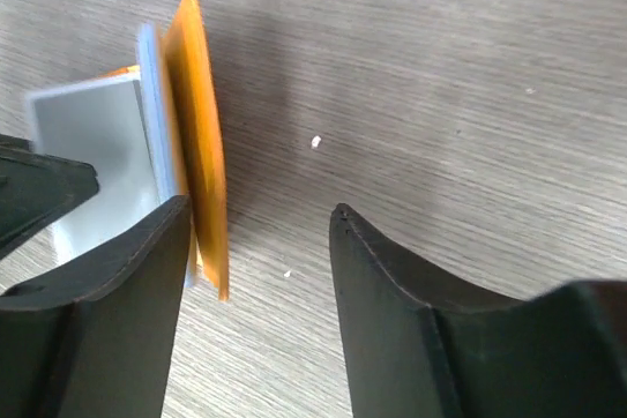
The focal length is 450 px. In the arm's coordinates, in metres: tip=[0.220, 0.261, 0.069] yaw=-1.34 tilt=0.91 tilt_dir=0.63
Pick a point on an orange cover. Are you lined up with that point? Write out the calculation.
Orange cover: pixel (184, 43)
Spot straight below the gripper: (313, 192)
Offset right in the image ≈ -0.026 m
Offset up in the image ≈ 0.056 m
Image right, in the arm's axes = (cos(yaw), sin(yaw)) = (cos(-1.34), sin(-1.34)) = (0.229, -0.973)
Image up, in the arm's axes = (-sin(yaw), cos(yaw)) = (0.973, 0.229)
Move = offset right × image right + offset up × image up = -0.026 × (0.229, -0.973) + 0.056 × (0.973, 0.229) = (0.049, 0.038) m
Goal = tip + move = (0.220, 0.261) + (0.049, 0.038) = (0.269, 0.299) m
Distance to move = √(0.049² + 0.038²) = 0.062 m
Lined up (within 0.02 m)? 0.062 ≥ 0.02, so no
